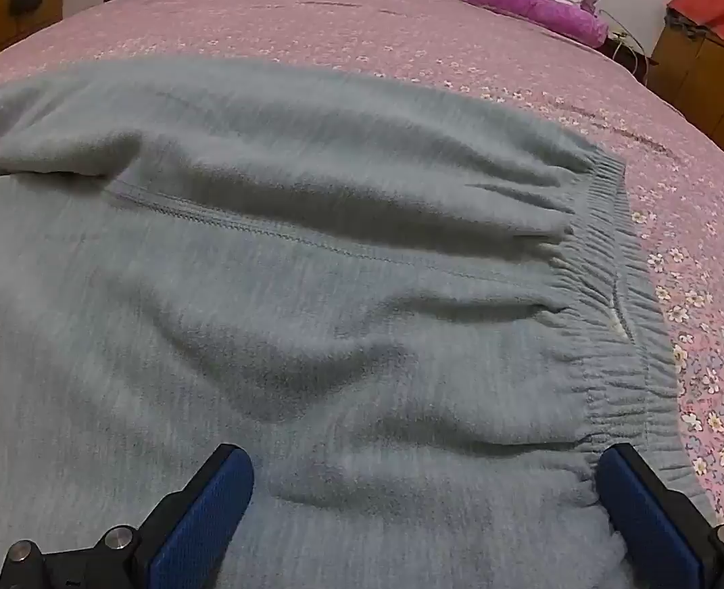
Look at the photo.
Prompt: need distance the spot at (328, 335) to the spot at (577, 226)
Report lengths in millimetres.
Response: about 121 millimetres

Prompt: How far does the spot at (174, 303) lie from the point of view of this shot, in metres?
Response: about 0.121 metres

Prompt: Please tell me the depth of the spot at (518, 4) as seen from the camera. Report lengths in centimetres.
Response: about 107.2 centimetres

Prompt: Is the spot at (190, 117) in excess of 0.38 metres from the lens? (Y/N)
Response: N

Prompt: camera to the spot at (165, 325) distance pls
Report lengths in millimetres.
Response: about 115 millimetres

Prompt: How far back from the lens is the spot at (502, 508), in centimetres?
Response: about 8.9 centimetres

